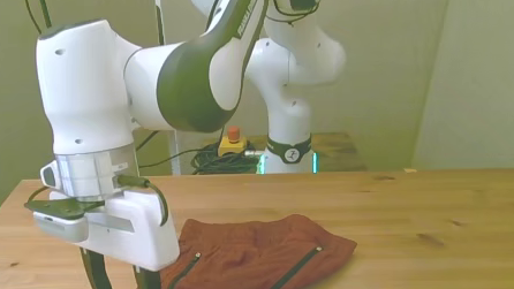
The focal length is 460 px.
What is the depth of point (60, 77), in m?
0.443
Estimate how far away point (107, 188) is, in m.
0.480
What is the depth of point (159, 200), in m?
0.452
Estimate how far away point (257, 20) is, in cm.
56.8
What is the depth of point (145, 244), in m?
0.461
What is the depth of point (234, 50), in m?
0.506
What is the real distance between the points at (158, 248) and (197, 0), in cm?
36.4
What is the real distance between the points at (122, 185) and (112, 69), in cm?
11.9
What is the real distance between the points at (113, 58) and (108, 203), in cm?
14.9
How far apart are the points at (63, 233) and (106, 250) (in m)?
0.095
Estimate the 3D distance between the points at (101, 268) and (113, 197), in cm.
14.1
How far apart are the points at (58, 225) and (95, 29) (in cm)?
25.4
